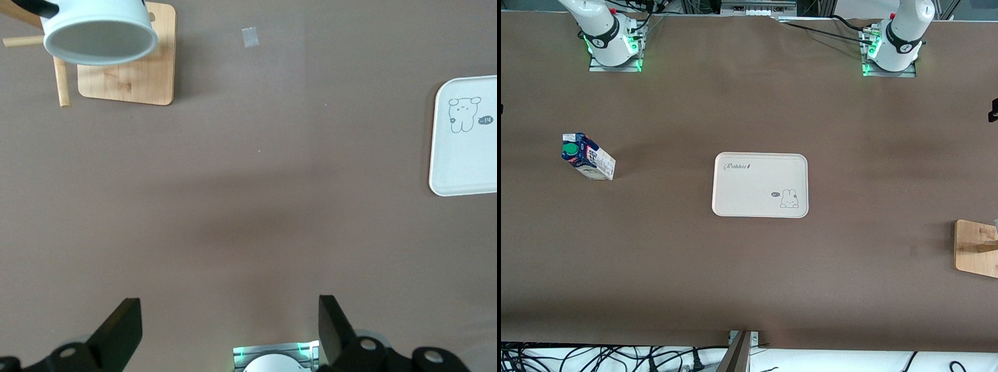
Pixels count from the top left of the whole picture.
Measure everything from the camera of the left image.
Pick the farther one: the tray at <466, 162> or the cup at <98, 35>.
The tray
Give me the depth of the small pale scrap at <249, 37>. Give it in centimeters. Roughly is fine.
51 centimeters
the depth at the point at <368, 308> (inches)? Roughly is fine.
26 inches
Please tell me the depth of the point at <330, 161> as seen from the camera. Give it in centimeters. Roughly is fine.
57 centimeters
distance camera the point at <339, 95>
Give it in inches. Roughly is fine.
21 inches
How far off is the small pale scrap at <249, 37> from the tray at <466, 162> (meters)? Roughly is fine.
0.47 meters
